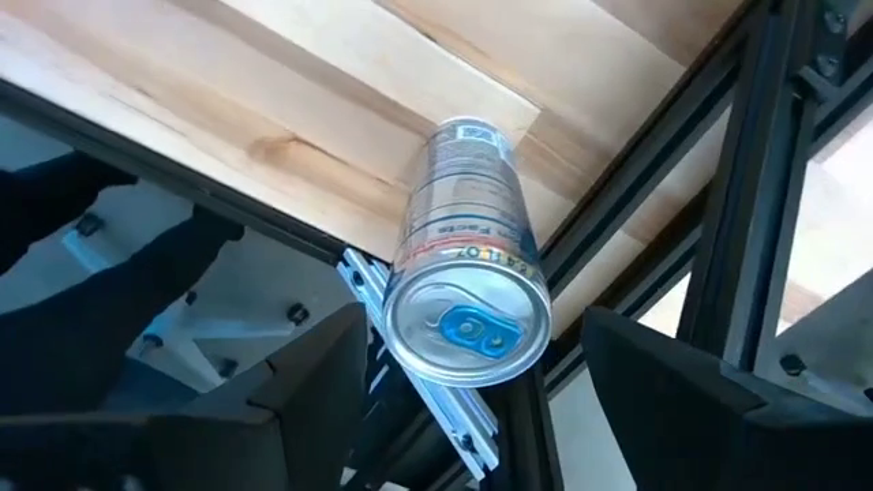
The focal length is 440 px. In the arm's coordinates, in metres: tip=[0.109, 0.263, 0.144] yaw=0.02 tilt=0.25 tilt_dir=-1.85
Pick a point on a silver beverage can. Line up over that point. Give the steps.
Silver beverage can: pixel (468, 307)
Where the gripper would land: (488, 247)
Error right in the picture: about -0.005 m
Error up in the picture: about -0.013 m
Picture right, in the arm's axes = (cos(yaw), sin(yaw)) = (cos(0.02), sin(0.02)) = (1.000, 0.020)
Picture up, in the arm's axes = (-sin(yaw), cos(yaw)) = (-0.020, 1.000)
Move = error right * picture right + error up * picture up = -0.005 * (1.000, 0.020) + (-0.013) * (-0.020, 1.000) = (-0.005, -0.013) m
New position = tip + move = (0.109, 0.263) + (-0.005, -0.013) = (0.104, 0.250) m
Length of the move = sqrt((-0.005)^2 + (-0.013)^2) = 0.014 m
Lined up to begin with (within 0.02 m)? 0.014 < 0.02, so yes
